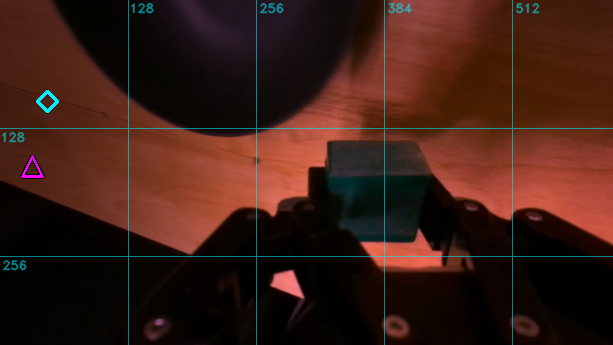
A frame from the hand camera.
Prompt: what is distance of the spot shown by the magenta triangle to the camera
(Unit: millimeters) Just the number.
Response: 449

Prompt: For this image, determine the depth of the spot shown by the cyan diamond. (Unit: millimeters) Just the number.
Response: 369

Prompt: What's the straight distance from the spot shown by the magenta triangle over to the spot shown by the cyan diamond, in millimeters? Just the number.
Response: 130

